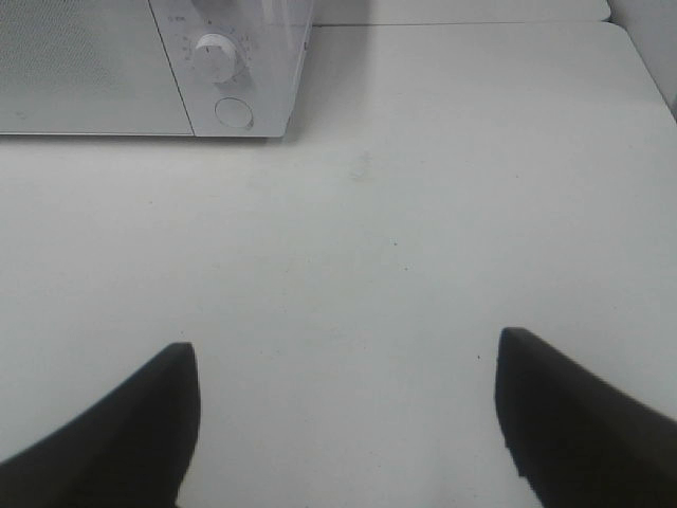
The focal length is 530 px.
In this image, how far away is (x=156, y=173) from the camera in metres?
0.528

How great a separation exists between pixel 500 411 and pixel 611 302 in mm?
341

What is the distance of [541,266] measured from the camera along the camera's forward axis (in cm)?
43.5

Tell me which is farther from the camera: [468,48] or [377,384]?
[468,48]

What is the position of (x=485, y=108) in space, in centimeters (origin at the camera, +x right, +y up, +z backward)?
(15.7, 13.5, -57.0)

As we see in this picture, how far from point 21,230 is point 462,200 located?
0.404 meters

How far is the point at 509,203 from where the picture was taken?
0.480 meters

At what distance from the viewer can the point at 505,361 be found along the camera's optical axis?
0.115 metres

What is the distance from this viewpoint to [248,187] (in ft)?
1.668

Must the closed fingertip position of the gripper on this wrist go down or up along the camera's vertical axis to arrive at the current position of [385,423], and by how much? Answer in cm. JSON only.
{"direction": "down", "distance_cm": 9.7}

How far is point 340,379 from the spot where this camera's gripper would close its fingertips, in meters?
0.270

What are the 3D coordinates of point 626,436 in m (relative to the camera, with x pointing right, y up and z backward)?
(0.040, -0.028, -0.074)

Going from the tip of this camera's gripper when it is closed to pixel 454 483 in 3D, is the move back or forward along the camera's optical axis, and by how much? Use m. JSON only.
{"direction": "forward", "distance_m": 0.213}

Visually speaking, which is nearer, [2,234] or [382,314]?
[382,314]

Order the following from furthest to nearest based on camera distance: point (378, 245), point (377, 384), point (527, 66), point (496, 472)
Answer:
point (527, 66), point (378, 245), point (377, 384), point (496, 472)

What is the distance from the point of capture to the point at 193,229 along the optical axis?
478 mm

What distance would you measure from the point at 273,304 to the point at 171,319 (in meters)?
0.080

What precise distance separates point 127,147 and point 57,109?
71 millimetres

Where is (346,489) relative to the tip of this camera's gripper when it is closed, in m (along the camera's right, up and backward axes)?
(0.005, -0.129, -0.214)

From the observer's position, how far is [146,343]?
40.7 cm

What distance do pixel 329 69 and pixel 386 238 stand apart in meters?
0.266

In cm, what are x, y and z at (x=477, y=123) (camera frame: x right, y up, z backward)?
(14.5, 11.6, -55.4)

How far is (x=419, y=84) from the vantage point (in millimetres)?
603

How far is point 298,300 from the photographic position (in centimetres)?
42.5

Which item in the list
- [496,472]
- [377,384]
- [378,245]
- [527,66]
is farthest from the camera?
[527,66]

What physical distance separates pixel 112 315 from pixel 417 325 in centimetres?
24.1

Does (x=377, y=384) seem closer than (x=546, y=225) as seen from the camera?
Yes
